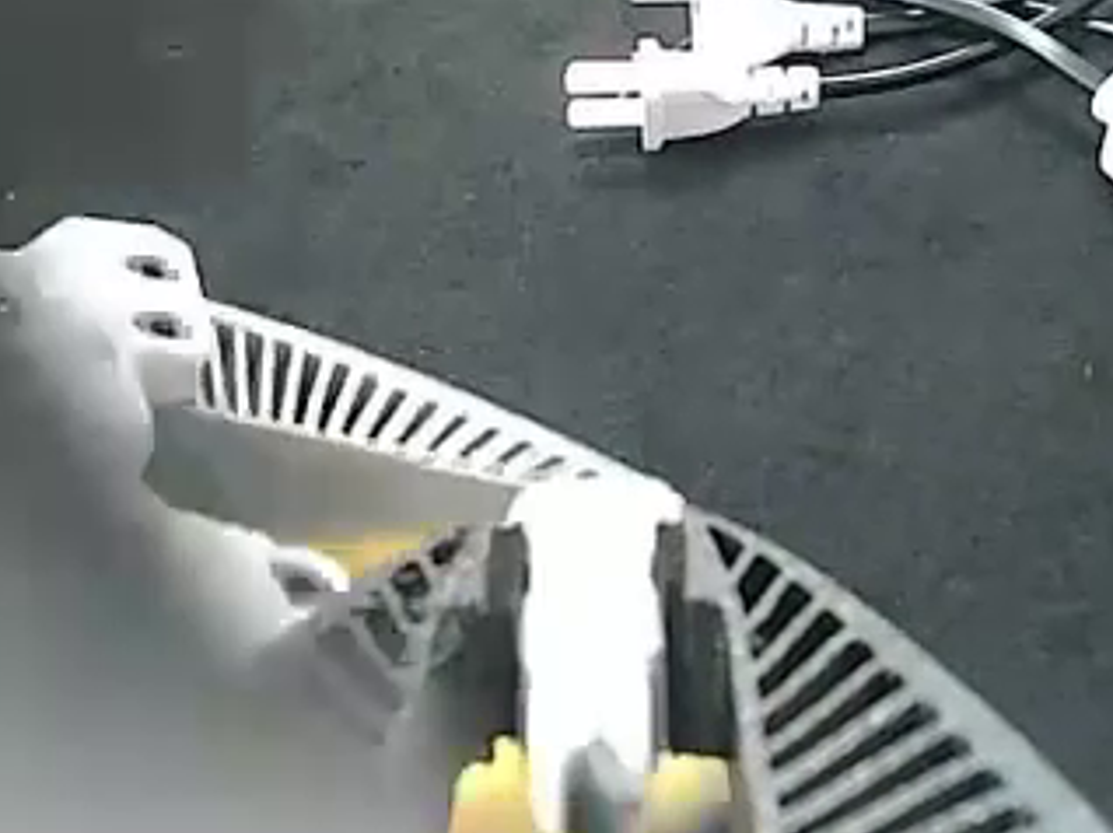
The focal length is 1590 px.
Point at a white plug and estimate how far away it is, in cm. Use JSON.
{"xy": [673, 96], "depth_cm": 30.9}
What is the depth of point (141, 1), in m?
0.360
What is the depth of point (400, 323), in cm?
29.3
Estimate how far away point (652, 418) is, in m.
0.274
